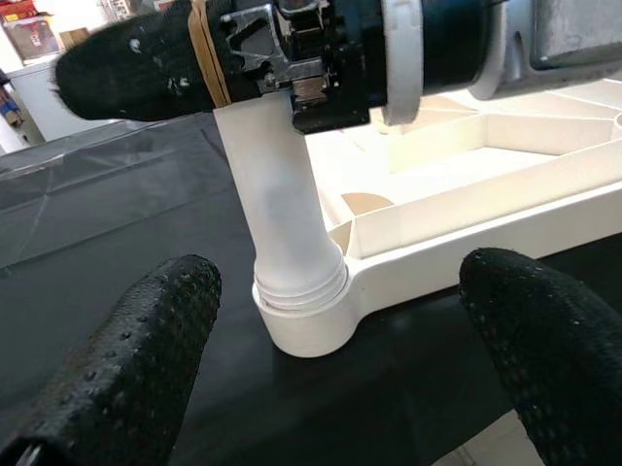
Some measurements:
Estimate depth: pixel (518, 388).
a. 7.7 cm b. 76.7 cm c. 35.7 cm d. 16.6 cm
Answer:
a
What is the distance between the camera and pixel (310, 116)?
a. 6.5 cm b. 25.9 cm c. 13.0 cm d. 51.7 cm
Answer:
c
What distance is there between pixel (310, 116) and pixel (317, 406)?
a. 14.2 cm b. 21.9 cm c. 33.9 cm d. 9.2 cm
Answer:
a
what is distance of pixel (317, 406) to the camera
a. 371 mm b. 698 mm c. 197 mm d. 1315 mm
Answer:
c
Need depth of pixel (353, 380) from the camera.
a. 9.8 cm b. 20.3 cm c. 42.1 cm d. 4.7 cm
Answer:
b
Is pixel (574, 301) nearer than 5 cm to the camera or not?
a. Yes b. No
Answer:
b
